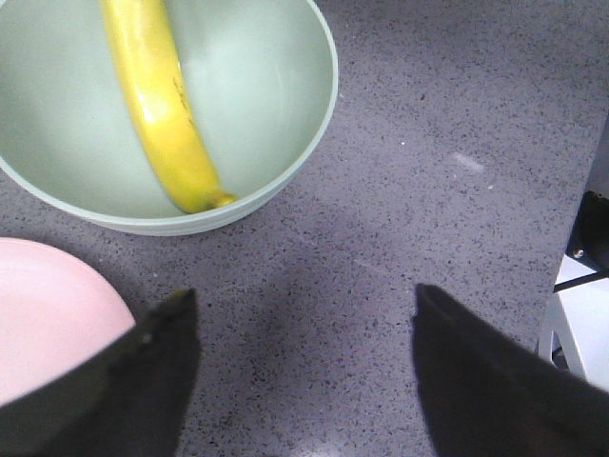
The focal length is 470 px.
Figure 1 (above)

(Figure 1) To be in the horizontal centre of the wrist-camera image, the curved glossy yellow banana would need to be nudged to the right.
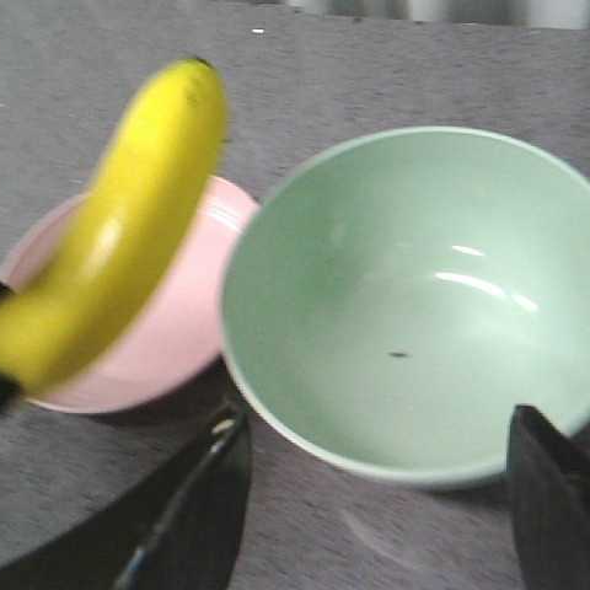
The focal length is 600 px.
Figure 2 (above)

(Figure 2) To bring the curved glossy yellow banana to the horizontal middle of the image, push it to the right.
